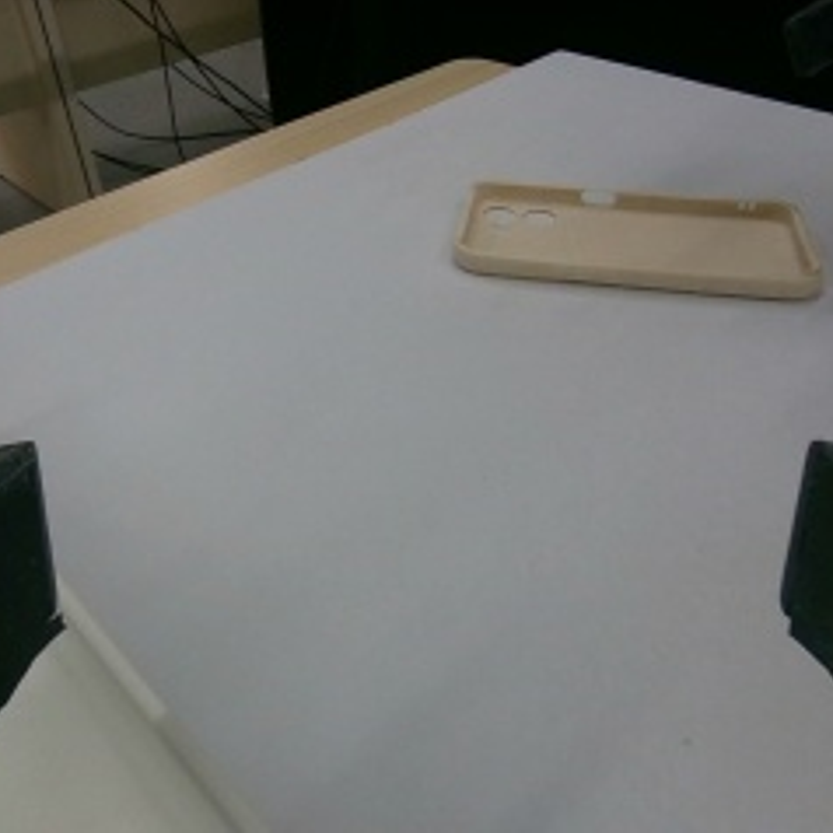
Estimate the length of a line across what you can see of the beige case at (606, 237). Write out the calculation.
Actual size ≈ 16.9 cm
Edges: (464, 227), (813, 252)
Size in pixels = sqrt((813 - 464)^2 + (252 - 227)^2) = 350 px
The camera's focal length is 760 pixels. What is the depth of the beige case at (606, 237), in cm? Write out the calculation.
Distance = focal length * actual size / size in pixels = 760 * 16.9 / 350 = 36.7 cm
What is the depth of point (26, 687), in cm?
22.0
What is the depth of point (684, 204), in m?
0.40
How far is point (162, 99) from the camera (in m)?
2.17
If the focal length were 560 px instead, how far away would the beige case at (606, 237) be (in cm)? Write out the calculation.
Distance = focal length * actual size / size in pixels = 560 * 16.9 / 350 = 27.0 cm
